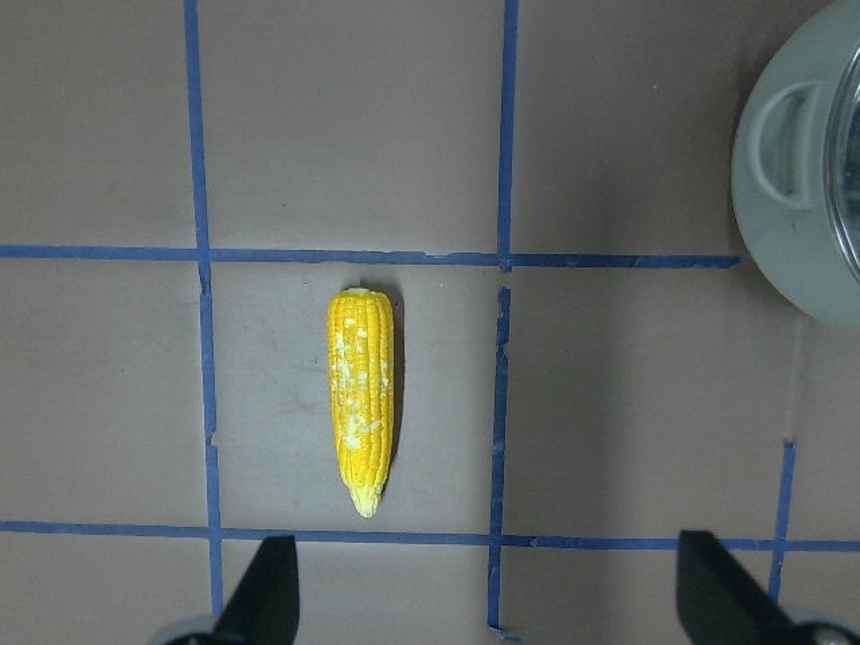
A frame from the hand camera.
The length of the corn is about 0.19m.
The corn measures 0.05m across.
